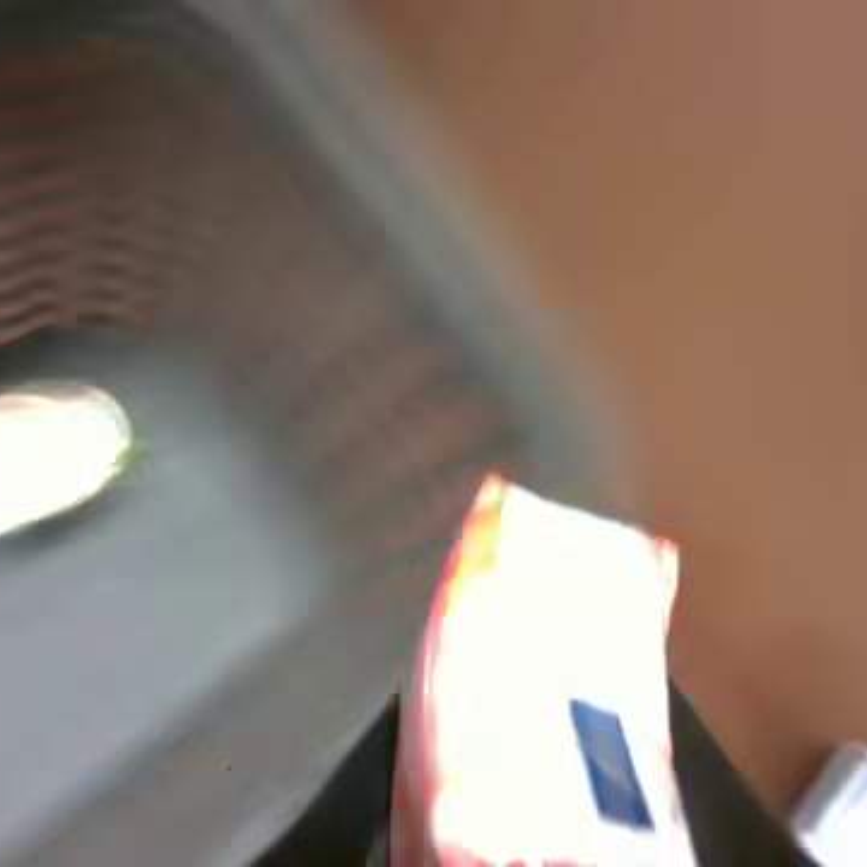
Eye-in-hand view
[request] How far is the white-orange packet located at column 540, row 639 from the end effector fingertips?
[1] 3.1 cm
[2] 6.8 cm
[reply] [1] 3.1 cm
